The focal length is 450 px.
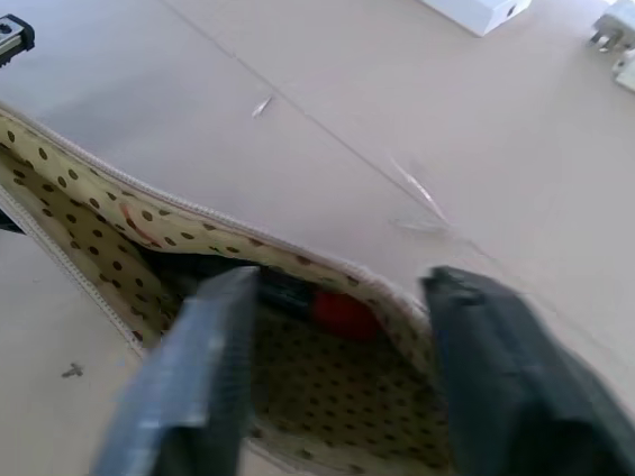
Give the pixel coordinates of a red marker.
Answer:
(344,313)

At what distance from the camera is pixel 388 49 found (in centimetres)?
37.6

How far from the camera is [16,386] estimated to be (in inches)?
7.37

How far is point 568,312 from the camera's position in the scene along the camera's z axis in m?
0.258

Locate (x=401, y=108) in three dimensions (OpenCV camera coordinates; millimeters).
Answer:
(63, -98, 335)

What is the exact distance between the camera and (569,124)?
357mm

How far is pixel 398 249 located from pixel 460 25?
0.887 feet

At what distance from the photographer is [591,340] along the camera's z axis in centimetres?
25.1

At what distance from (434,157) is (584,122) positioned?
0.147 meters

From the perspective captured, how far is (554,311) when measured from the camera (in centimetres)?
25.7

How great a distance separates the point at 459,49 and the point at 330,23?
115 mm

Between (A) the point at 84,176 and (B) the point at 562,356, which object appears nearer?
(B) the point at 562,356

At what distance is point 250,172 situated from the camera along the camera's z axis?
0.277 metres

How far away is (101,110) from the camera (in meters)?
0.282

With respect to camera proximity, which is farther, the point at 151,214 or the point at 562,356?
the point at 151,214

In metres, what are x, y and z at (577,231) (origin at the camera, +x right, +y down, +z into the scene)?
(0.170, -0.004, 0.294)

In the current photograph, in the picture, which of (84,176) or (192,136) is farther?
(192,136)

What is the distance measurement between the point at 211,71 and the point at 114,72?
69 mm
